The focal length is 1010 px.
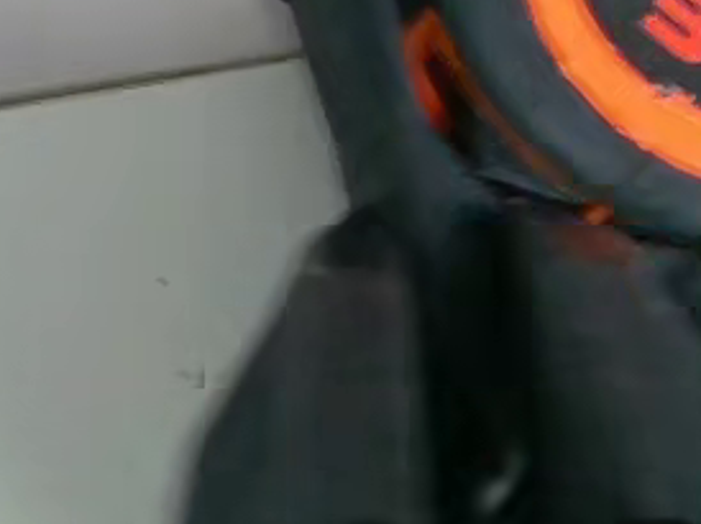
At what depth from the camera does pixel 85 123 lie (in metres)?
0.11

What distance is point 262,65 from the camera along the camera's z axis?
120 millimetres

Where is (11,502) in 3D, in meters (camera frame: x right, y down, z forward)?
(-0.032, 0.023, 0.099)

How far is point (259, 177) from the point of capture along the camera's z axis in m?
0.12

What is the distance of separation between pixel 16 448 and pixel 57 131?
34 mm

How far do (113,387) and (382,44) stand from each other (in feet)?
0.14

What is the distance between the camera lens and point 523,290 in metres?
0.08

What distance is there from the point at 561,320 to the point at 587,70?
3.3cm

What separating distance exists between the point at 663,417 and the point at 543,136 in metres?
0.03

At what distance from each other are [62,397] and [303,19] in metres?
0.04

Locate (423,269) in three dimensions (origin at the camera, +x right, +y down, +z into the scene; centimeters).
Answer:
(0.6, 0.1, 8.6)

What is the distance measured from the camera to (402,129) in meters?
0.09

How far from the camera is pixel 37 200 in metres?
0.11

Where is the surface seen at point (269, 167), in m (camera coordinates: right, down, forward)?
(-0.009, -0.011, 0.115)

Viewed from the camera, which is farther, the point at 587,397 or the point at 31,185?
the point at 31,185

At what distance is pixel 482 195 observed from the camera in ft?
0.30

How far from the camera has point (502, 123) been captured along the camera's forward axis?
9.2 centimetres

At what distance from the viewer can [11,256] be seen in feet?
0.35

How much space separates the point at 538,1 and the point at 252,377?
47mm

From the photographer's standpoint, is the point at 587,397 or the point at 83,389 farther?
the point at 83,389

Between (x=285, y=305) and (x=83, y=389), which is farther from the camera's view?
(x=83, y=389)
